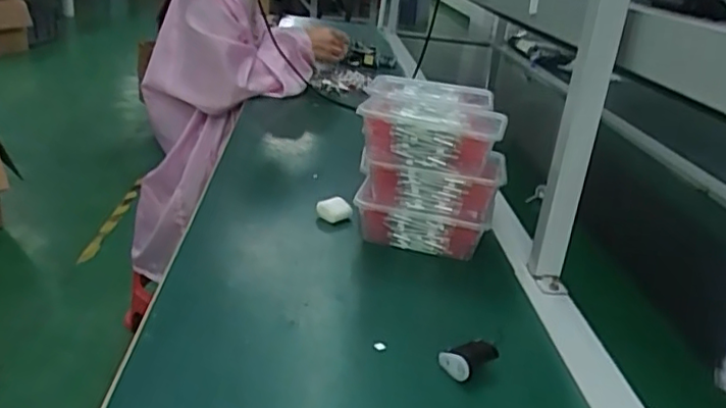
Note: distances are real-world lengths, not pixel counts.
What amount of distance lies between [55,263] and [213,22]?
1.220 meters

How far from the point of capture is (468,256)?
2.485 ft

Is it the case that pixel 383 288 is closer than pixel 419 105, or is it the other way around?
pixel 383 288

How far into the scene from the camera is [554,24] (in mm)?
872

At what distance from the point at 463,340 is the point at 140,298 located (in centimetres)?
125.7

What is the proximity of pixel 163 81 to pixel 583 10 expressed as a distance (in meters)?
0.878

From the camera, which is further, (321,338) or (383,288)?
(383,288)

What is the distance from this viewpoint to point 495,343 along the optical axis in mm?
574

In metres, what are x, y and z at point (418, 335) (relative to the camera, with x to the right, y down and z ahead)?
(0.052, 0.123, 0.594)

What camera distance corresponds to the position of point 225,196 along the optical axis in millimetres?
907

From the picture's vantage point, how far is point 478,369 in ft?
1.821

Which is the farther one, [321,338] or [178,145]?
[178,145]

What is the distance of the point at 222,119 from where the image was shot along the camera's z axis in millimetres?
1372

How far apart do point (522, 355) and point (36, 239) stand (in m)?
2.048

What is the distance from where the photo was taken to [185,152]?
4.635ft

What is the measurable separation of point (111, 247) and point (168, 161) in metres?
0.800

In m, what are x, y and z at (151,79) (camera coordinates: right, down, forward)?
(-0.447, -0.264, 1.332)

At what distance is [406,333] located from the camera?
59.5cm

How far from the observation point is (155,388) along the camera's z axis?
51.0cm

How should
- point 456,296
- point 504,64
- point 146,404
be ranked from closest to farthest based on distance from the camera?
point 146,404, point 456,296, point 504,64

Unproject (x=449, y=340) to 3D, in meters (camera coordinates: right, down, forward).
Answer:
(0.080, 0.126, 0.584)

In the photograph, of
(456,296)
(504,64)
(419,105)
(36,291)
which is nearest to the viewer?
(456,296)

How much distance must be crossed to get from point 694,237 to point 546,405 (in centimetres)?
70.0
